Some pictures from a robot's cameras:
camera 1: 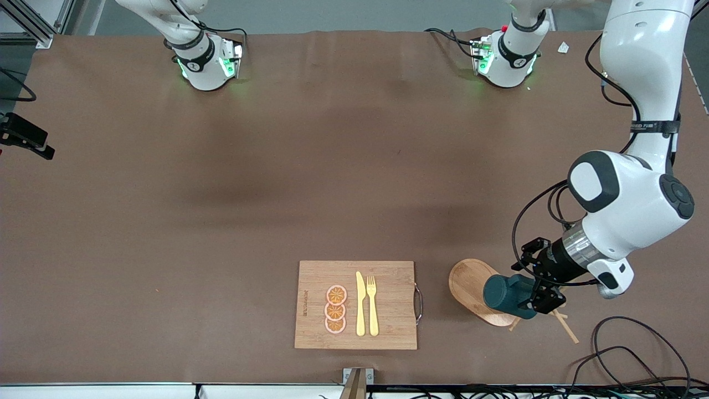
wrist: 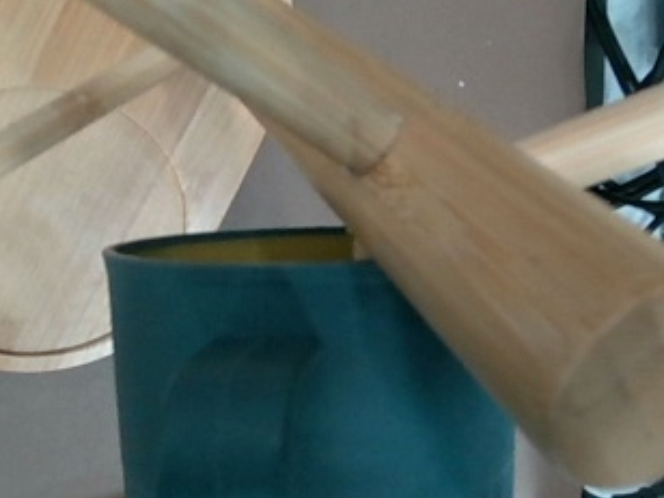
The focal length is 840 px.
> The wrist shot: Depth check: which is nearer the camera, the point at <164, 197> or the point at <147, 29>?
The point at <147, 29>.
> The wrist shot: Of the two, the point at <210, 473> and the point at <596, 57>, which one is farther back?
The point at <596, 57>.
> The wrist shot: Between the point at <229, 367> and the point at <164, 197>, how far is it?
About 10 inches.
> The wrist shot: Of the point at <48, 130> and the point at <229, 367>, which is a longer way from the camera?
The point at <48, 130>.
